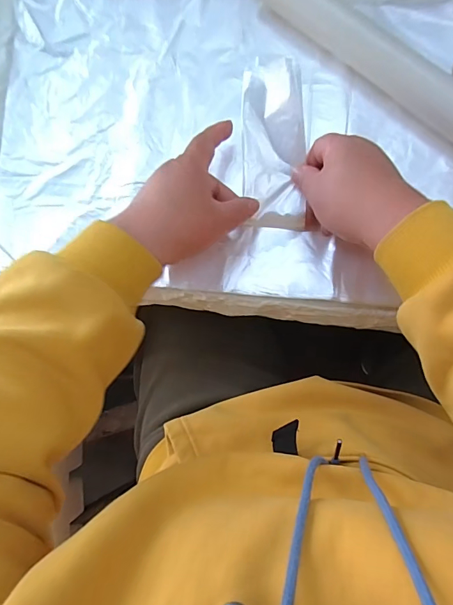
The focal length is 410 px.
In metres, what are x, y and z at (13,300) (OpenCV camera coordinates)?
(-0.138, 0.000, 0.278)

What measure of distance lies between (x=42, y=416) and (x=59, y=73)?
0.36 metres

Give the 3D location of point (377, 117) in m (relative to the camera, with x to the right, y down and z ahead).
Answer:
(0.148, -0.177, 0.406)

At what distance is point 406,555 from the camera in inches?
6.89

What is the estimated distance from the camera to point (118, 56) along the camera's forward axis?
17.68 inches

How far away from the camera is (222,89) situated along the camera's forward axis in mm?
435

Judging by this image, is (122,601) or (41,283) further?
(41,283)

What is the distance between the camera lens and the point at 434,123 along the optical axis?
0.39 m

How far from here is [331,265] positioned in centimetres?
38.1

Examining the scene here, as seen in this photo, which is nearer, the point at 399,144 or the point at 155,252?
the point at 155,252

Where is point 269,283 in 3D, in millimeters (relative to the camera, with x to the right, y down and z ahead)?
(42, -16, 387)

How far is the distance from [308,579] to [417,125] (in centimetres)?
39.8

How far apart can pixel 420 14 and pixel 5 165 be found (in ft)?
1.42

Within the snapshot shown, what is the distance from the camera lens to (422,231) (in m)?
0.27

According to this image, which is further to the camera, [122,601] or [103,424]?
[103,424]

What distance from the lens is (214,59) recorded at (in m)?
0.44

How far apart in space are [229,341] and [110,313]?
0.27 metres

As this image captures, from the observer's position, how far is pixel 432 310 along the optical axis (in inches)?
9.93

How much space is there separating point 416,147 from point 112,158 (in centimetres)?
29.8

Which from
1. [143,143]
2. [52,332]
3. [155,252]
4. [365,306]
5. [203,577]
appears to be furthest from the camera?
[143,143]

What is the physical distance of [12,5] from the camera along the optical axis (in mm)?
476

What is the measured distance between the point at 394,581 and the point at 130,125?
1.436 feet

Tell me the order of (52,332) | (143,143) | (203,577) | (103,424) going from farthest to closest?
1. (103,424)
2. (143,143)
3. (52,332)
4. (203,577)
